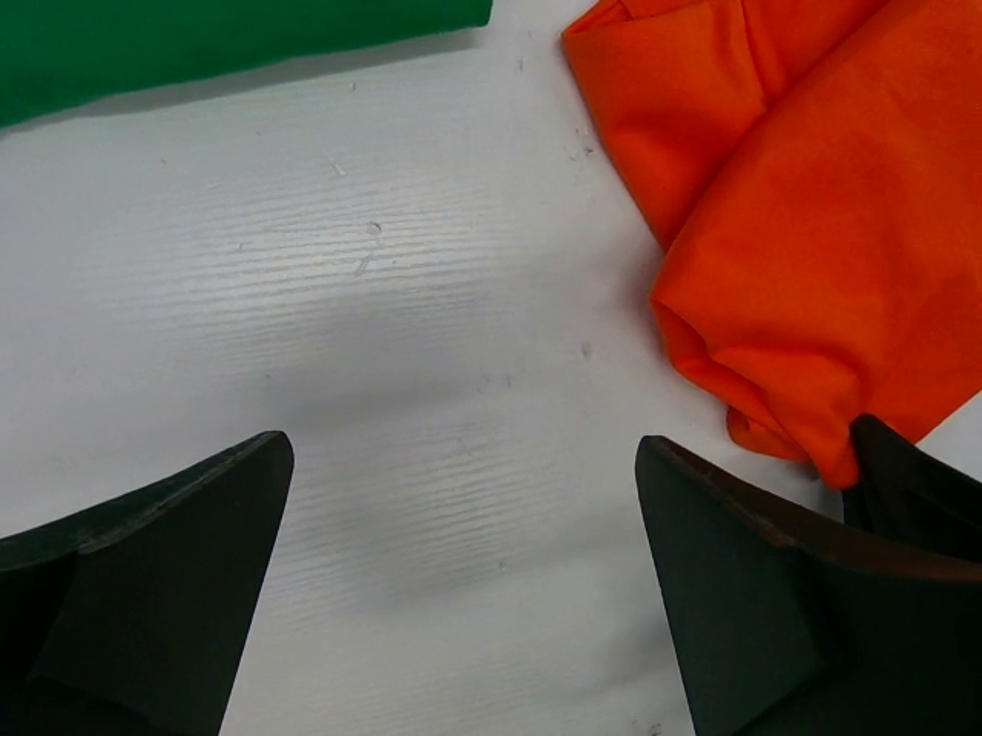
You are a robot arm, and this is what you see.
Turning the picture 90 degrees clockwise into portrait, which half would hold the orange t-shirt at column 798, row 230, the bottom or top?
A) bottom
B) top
A)
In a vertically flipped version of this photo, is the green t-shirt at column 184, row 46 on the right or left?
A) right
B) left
B)
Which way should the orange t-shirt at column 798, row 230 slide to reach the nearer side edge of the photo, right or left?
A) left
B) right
B)
